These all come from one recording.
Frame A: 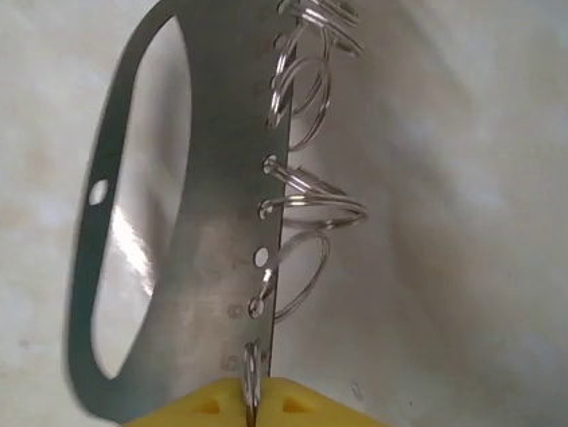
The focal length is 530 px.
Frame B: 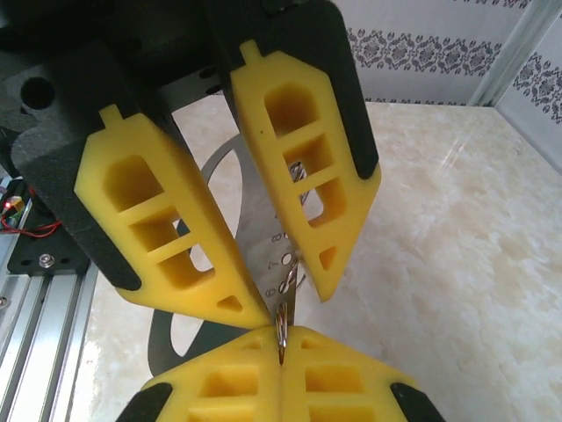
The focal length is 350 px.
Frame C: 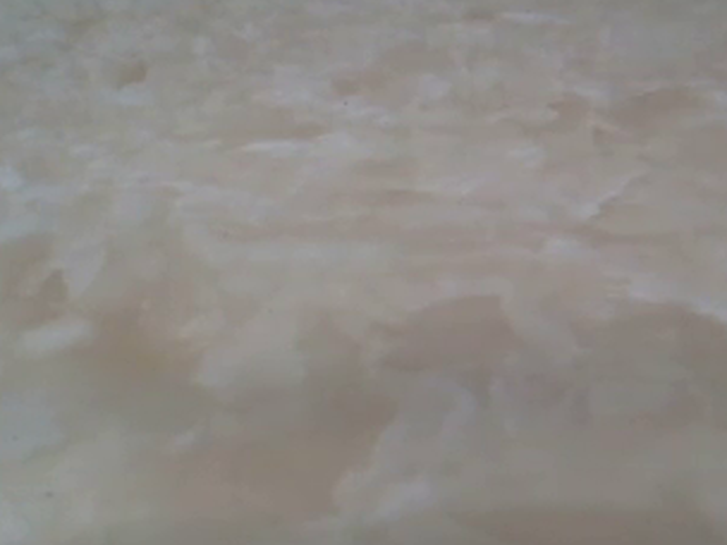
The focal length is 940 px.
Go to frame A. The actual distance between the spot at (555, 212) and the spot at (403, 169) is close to 1.8 inches.
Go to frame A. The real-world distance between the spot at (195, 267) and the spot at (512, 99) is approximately 4.3 inches.
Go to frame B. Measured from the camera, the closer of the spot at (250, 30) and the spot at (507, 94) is the spot at (250, 30).
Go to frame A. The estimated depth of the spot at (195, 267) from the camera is 4.8 inches.
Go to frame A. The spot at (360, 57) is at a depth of 6.9 inches.
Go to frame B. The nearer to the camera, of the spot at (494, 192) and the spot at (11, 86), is the spot at (11, 86).
